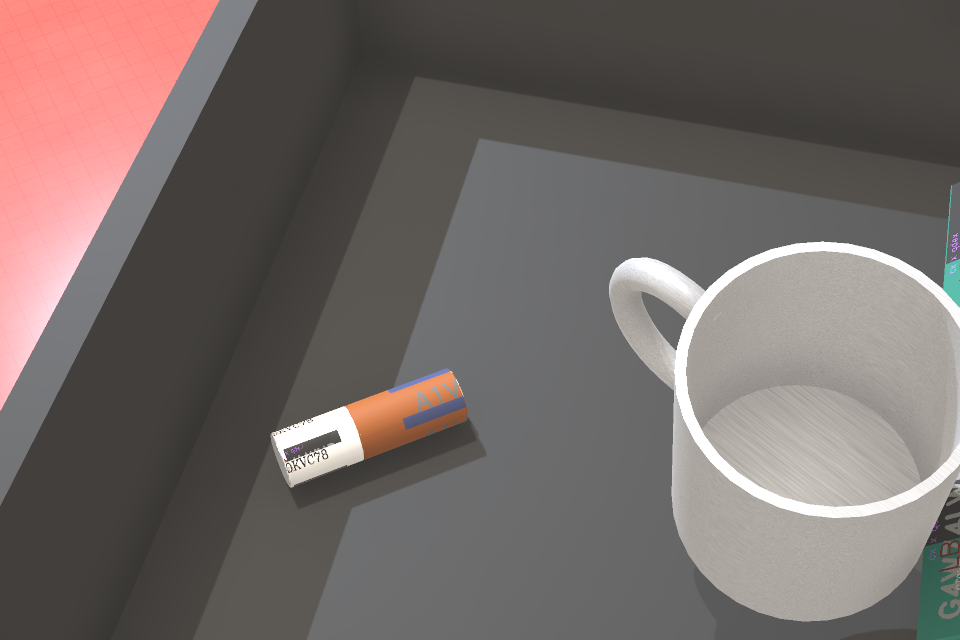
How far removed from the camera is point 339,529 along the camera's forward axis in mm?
539

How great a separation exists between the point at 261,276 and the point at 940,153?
0.296 metres

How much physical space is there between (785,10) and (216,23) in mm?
233

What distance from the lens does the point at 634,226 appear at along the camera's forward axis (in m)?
0.626

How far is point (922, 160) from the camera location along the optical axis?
25.51 inches

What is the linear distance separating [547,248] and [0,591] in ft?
0.908

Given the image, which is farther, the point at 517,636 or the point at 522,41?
the point at 522,41

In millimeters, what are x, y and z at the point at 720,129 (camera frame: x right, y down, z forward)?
(106, -84, 660)

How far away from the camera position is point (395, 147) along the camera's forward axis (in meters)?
0.655

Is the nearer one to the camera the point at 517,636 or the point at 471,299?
the point at 517,636

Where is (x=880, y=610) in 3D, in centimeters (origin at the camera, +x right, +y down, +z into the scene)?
(13.8, 10.0, 51.8)

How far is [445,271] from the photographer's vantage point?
0.612 meters

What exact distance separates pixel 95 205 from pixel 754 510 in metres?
0.354

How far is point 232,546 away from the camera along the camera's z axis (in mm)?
535

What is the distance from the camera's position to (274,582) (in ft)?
1.725

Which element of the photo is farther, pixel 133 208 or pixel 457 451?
pixel 457 451

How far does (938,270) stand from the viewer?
0.610 meters
